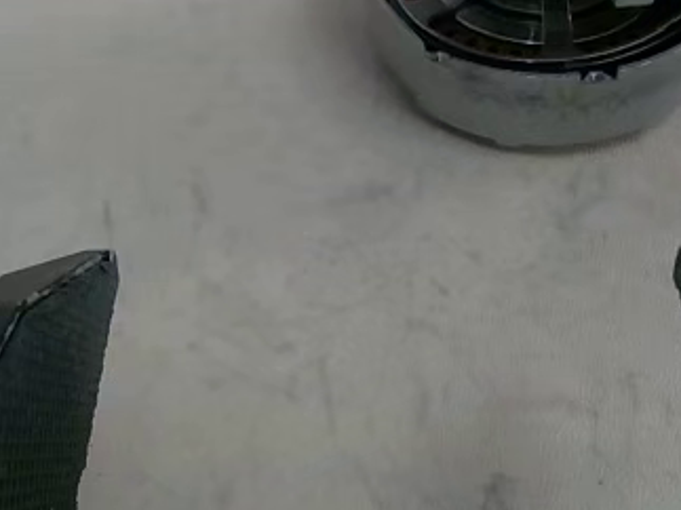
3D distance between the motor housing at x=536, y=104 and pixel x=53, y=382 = 12.8 cm
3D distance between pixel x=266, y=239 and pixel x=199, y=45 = 7.1 cm
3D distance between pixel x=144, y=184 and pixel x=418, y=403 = 8.2 cm
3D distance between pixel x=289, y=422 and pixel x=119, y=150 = 8.4 cm
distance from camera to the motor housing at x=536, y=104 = 17.8 cm
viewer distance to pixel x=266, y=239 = 18.2 cm
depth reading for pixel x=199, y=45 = 22.3 cm
